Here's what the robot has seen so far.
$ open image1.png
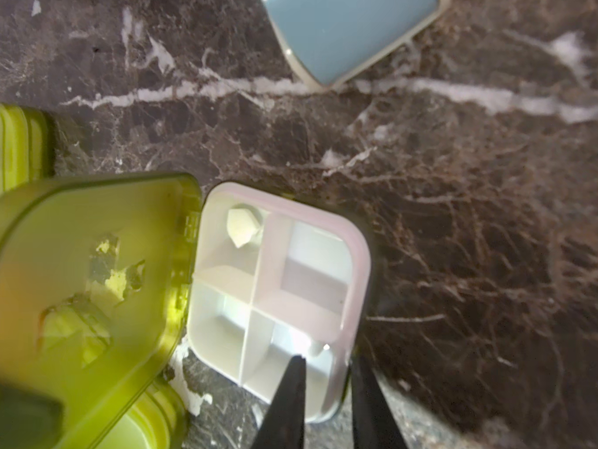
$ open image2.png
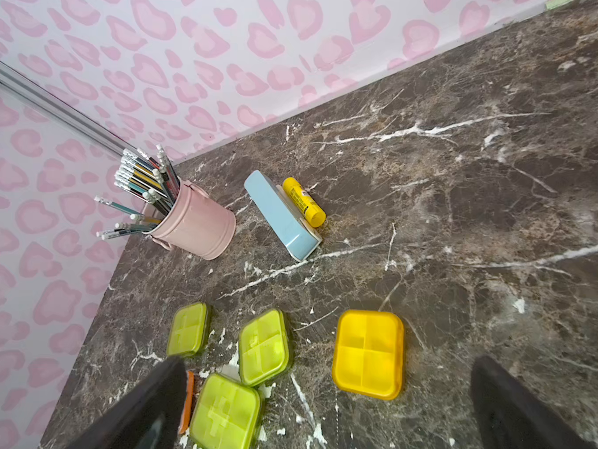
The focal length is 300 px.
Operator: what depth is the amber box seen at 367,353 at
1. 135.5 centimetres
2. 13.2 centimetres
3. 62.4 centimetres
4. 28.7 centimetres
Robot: 4.
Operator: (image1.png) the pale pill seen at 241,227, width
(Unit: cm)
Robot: 1.2 centimetres.
